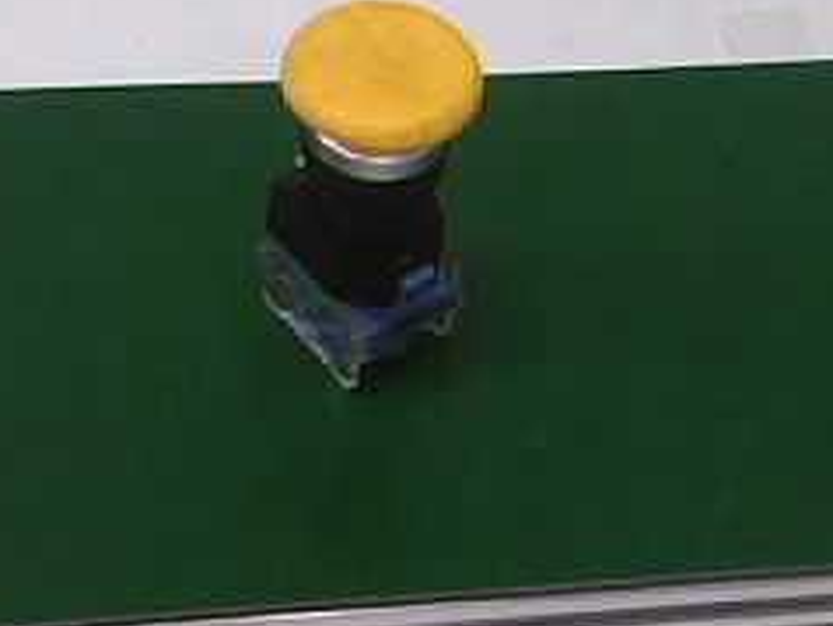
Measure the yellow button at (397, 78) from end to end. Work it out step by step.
Real span ≈ 3.5 cm
Opposite edges: (285, 78), (481, 78)
Span in the image = 481 - 285 = 196 px
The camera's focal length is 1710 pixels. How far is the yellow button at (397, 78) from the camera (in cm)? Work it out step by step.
Depth = focal length × real span / span in the image = 1710 × 3.5 / 196 = 30.5 cm
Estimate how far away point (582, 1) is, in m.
0.551
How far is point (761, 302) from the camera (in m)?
0.390
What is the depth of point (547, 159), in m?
0.412
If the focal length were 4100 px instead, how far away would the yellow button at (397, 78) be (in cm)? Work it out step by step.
Depth = focal length × real span / span in the image = 4100 × 3.5 / 196 = 73.2 cm
